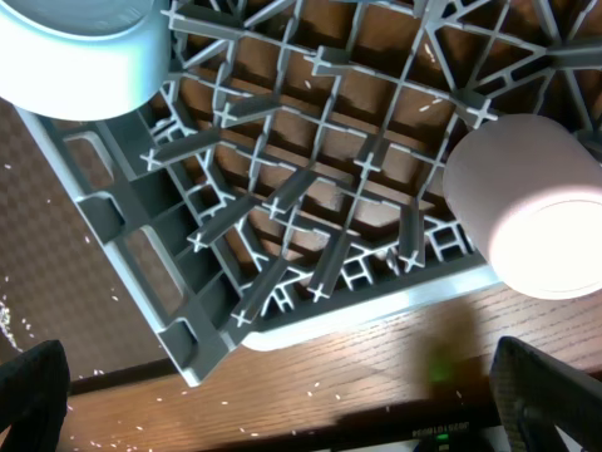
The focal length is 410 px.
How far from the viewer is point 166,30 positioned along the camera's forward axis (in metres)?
0.222

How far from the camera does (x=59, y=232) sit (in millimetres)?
377

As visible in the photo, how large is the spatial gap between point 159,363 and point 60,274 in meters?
0.133

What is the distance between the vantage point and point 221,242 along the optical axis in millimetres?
326

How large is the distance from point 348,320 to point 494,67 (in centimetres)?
18.9

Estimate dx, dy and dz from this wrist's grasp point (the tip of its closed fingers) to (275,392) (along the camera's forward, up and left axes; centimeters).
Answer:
(28.8, -12.2, 2.1)

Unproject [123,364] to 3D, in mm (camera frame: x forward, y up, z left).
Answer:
(418, -145, 186)

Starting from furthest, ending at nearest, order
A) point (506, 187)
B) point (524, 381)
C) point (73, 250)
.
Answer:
point (73, 250)
point (506, 187)
point (524, 381)

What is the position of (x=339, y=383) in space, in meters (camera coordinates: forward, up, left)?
(0.361, -0.139, -0.033)

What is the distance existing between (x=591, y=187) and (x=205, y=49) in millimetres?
233

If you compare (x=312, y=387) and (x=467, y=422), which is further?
(x=312, y=387)

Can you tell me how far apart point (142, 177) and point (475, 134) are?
0.217 meters

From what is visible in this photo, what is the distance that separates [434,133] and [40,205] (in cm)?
35.0

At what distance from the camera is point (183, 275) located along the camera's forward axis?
28.4cm

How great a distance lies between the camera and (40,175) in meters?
0.359

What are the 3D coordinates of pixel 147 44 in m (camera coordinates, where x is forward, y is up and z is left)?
(0.211, 0.096, 0.082)

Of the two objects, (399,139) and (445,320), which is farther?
(445,320)

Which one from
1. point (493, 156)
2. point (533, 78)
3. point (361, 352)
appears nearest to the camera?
point (493, 156)

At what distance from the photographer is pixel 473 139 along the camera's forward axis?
22.8 centimetres

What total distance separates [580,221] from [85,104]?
0.242 metres

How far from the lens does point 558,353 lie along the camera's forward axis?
301 millimetres

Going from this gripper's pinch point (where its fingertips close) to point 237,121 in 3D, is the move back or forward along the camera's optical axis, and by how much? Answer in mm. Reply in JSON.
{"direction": "forward", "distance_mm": 114}

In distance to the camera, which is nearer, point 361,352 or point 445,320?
point 445,320

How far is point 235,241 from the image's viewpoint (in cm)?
33.0

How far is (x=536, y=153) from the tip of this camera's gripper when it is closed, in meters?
0.158

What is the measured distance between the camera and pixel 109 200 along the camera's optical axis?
25.4 centimetres

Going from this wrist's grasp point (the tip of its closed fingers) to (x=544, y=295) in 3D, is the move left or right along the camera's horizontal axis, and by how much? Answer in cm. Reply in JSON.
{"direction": "right", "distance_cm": 11.2}
